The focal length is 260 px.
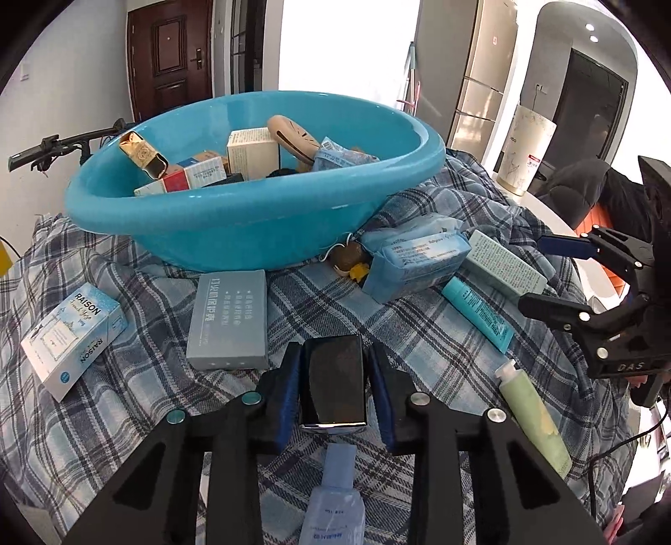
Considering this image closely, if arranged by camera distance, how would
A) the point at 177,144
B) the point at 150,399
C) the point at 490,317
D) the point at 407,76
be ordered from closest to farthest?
the point at 150,399 < the point at 490,317 < the point at 177,144 < the point at 407,76

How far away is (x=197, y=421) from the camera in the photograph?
66mm

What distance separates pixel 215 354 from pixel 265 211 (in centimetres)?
8.4

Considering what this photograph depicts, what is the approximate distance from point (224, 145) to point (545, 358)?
443 millimetres

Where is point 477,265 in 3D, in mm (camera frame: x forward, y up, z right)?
(188, 15, 116)

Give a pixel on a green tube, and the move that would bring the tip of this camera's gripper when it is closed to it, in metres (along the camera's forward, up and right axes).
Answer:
(532,418), offset (-0.020, -0.052, 0.126)

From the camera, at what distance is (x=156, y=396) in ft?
0.38

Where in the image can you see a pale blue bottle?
(336, 495)

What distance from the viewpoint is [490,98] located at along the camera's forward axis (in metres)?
1.16

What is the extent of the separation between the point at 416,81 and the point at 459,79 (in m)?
0.35

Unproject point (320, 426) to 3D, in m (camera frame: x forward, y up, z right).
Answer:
(0.093, -0.058, -0.006)

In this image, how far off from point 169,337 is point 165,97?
408.0 centimetres

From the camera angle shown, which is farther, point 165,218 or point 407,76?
point 407,76

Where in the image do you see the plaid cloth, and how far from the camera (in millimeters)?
(378, 335), 165 millimeters

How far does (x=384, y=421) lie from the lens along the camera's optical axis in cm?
7.5

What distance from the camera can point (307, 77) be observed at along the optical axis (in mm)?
1109

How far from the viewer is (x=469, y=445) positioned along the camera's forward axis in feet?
0.20

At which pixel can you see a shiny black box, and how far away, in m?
(334, 381), 0.104 m

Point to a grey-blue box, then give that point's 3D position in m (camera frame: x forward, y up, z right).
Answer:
(228, 319), at (0.141, -0.021, -0.062)

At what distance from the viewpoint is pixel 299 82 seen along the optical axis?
3.672 feet

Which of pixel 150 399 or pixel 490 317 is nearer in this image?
pixel 150 399

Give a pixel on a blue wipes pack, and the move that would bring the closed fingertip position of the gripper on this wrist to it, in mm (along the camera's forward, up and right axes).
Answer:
[415,264], offset (26, 46, 51)

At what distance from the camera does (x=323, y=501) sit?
0.08m
